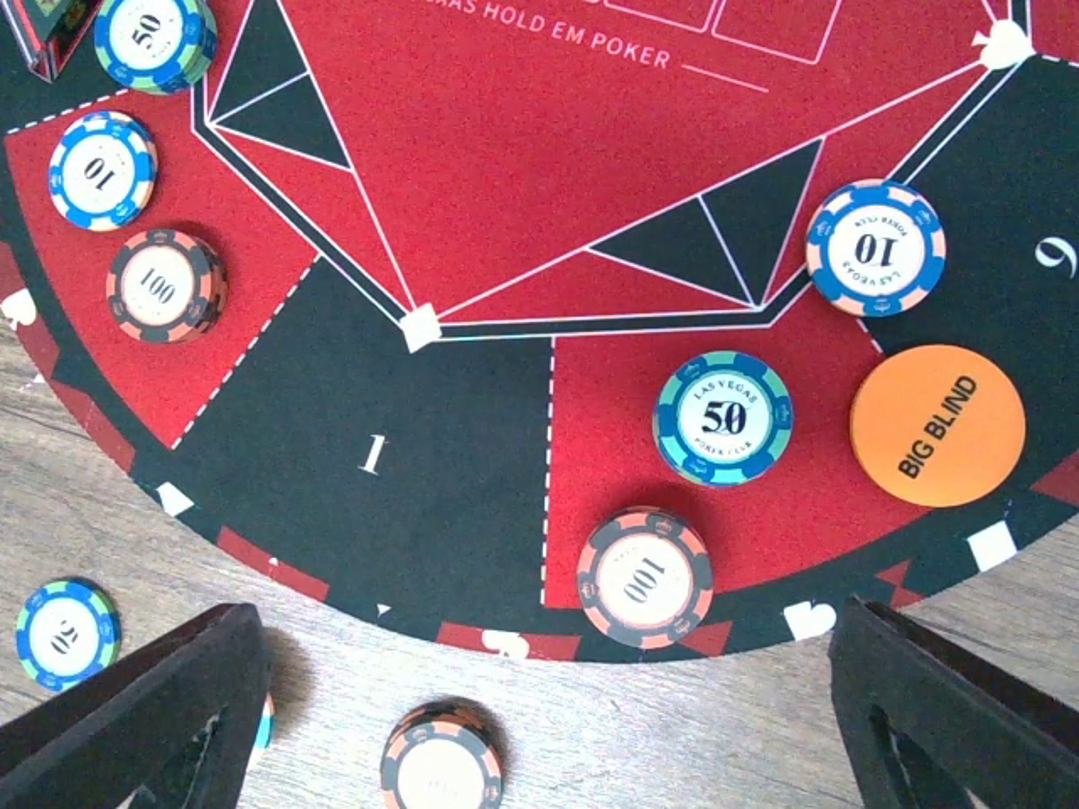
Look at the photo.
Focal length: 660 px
**Question:** In the real world, how wide is the blue disc at pixel <874, 240>, in centimetres? No need to be exact. Don't use digits.
**Answer:** Four centimetres

**Question:** what is distance between the blue disc at pixel <874, 240> and the orange disc at pixel <938, 422>
(Unit: centimetres) No need to be exact. Don't use digits.
**Answer:** Six centimetres

**Question:** Is the orange disc at pixel <938, 422> small enough across to fit a 2 centimetres opening? Reply YES or NO.
**Answer:** NO

